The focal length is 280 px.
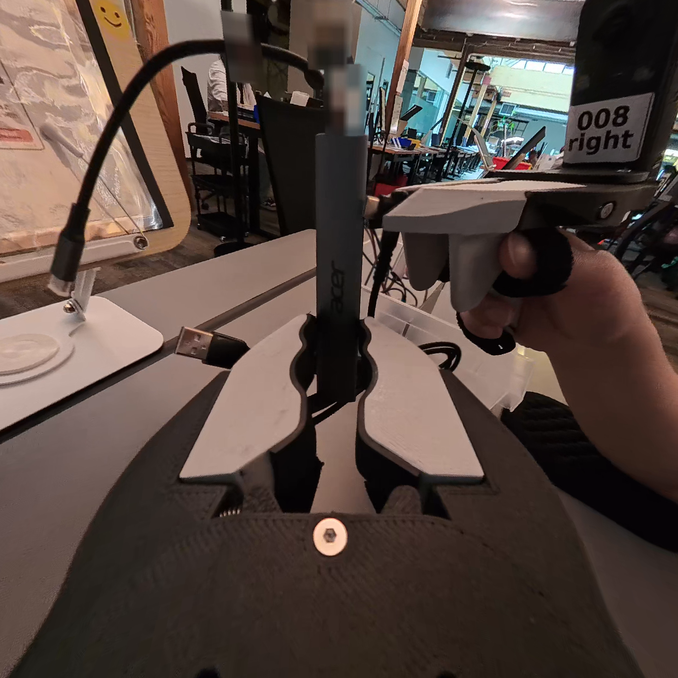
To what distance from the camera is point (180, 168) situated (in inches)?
98.83

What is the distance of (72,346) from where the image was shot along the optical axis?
1.052ft

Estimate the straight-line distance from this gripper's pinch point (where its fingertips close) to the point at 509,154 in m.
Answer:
5.95

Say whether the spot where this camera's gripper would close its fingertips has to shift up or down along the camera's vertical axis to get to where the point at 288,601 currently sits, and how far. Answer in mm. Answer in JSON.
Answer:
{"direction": "down", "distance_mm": 49}

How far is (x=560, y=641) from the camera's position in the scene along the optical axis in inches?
1.54

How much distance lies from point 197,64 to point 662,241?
618.1 centimetres

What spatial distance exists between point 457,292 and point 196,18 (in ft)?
19.14

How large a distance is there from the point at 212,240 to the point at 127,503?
2633mm

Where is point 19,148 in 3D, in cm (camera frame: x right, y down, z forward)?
(-22.8, -13.6, 20.3)

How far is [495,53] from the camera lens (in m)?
4.91

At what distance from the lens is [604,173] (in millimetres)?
139

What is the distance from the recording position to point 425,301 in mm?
498

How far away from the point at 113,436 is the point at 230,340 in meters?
0.23

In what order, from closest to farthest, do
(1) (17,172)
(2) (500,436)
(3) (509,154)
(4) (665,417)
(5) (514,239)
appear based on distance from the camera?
(2) (500,436) → (5) (514,239) → (1) (17,172) → (4) (665,417) → (3) (509,154)

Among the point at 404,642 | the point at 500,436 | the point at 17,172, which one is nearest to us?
the point at 404,642

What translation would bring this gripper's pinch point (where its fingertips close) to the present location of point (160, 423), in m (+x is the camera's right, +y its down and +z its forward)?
(-0.172, 0.091, 0.130)

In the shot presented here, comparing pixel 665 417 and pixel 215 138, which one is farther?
pixel 215 138

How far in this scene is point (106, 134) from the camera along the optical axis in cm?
13.3

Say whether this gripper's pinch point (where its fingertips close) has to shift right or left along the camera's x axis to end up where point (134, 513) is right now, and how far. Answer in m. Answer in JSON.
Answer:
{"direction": "left", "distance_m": 0.040}

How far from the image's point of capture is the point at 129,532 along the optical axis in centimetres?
5.4

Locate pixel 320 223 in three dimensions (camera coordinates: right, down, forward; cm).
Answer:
(-0.8, -4.8, 11.8)

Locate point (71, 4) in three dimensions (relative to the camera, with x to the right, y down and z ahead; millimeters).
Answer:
(-203, -254, 216)

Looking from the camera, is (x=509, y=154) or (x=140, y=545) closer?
(x=140, y=545)

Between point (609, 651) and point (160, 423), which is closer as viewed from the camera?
point (609, 651)

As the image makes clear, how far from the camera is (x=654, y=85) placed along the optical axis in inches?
5.29

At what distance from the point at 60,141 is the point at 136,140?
0.06 meters

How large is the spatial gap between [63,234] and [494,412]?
0.43 metres
